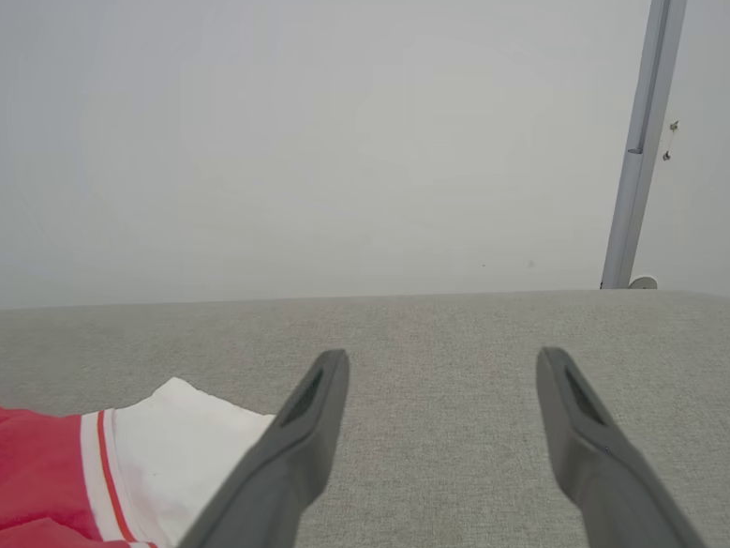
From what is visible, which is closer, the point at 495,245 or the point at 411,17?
the point at 411,17

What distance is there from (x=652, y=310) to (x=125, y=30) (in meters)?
0.616

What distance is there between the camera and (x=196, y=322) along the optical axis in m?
0.459

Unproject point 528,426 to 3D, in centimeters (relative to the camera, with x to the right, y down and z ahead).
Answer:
(10.8, 10.1, 29.5)

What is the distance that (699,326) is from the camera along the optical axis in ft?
1.265

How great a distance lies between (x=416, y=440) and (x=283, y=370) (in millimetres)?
127

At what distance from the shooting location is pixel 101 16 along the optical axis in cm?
52.7

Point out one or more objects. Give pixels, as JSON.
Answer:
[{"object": "grey upright strip", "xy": [644, 114]}]

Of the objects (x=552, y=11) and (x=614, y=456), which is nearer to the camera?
(x=614, y=456)

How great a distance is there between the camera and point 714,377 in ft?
1.056

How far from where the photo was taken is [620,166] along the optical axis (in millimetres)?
554

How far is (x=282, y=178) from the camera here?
0.594 meters

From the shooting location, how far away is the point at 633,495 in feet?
0.209

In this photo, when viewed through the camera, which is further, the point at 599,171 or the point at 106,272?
the point at 106,272

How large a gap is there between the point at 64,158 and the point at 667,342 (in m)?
0.682

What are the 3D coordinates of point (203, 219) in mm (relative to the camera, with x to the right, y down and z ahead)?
(-201, -69, 625)

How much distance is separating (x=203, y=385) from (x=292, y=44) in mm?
371

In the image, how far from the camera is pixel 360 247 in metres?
0.627
